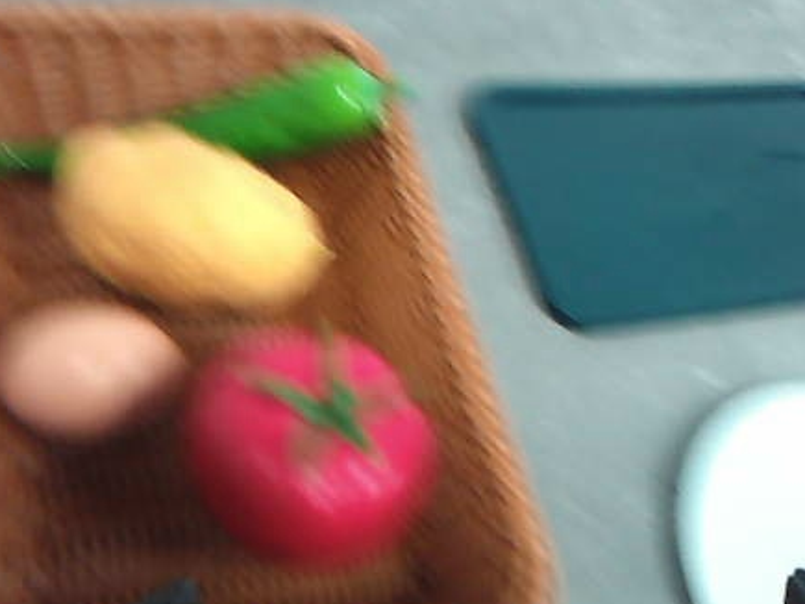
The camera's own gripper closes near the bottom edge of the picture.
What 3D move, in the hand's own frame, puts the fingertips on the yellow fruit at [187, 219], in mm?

114 millimeters left, 23 millimeters up and 208 millimeters forward

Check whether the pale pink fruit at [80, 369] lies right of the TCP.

No

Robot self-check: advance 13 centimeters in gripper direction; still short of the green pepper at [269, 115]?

Yes

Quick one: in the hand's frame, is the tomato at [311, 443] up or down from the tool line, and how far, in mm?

37 millimeters down

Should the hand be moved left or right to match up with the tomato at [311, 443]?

Left

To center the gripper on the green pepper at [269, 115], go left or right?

Left

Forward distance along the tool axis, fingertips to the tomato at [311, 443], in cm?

14.1 centimeters

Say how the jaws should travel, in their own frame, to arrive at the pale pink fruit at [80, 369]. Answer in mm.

145 millimeters left, 23 millimeters down and 172 millimeters forward

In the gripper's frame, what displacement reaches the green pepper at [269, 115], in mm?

97 millimeters left, 57 millimeters up and 272 millimeters forward

